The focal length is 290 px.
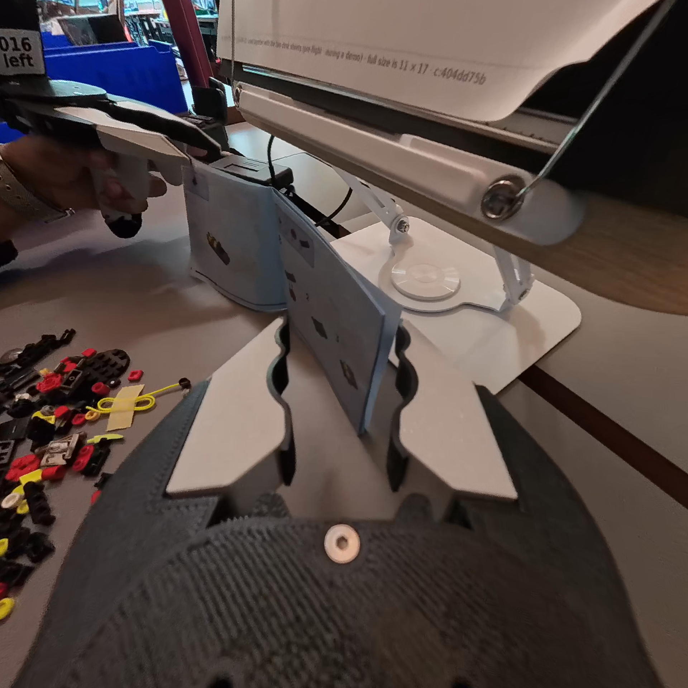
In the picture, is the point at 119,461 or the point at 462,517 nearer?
the point at 462,517

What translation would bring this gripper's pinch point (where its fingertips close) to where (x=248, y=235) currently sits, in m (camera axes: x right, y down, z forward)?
(-0.071, -0.066, 0.062)

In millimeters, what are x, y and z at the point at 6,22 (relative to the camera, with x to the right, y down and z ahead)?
(-251, -239, 214)

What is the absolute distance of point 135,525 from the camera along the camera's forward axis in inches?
2.19

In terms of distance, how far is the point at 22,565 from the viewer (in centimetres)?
14.4

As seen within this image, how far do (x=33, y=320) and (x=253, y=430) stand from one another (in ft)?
1.07

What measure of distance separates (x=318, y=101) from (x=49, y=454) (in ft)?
0.83

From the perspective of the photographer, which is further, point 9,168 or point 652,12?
point 9,168

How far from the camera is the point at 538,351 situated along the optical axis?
216mm

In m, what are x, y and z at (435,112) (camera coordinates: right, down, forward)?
(0.032, -0.080, 0.100)

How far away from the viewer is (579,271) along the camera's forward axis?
83 mm

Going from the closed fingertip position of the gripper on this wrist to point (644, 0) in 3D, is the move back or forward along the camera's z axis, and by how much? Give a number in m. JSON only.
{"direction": "back", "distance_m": 0.098}

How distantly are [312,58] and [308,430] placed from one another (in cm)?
19.9

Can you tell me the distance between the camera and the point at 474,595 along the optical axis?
44 mm

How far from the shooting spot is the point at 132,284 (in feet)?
0.96

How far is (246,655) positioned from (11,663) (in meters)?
0.18

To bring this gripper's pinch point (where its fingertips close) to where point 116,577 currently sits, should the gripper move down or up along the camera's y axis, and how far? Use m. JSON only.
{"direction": "down", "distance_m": 0.054}

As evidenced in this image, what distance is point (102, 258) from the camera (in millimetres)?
327

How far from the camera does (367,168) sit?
116 mm

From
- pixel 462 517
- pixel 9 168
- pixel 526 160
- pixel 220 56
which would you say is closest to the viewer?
pixel 462 517

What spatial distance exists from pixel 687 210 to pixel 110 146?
12.84 inches

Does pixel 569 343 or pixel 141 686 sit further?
pixel 569 343

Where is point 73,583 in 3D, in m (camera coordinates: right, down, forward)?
(-0.045, 0.040, 0.048)

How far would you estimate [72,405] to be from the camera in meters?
0.20

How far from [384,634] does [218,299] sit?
0.28 meters

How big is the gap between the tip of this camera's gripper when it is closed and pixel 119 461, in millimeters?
167

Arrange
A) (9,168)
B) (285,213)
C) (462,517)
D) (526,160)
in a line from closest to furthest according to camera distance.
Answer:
(462,517) < (526,160) < (285,213) < (9,168)
